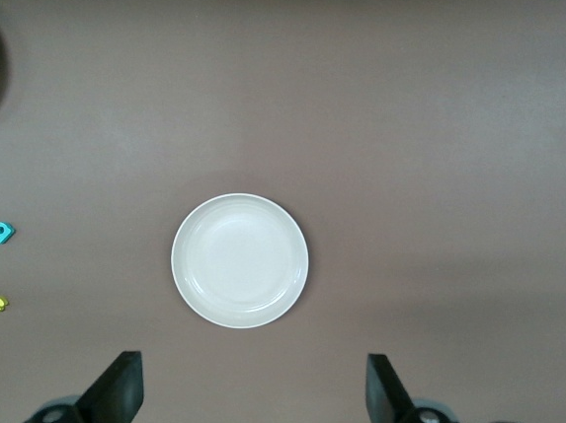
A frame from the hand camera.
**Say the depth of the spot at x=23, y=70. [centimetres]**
56.0 centimetres

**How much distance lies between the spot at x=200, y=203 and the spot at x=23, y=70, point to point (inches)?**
12.7 inches

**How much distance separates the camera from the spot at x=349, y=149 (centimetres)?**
55.6 centimetres

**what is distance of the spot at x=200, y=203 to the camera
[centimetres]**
56.8 centimetres

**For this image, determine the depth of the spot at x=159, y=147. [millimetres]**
563 millimetres

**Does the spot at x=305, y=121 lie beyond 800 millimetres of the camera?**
no

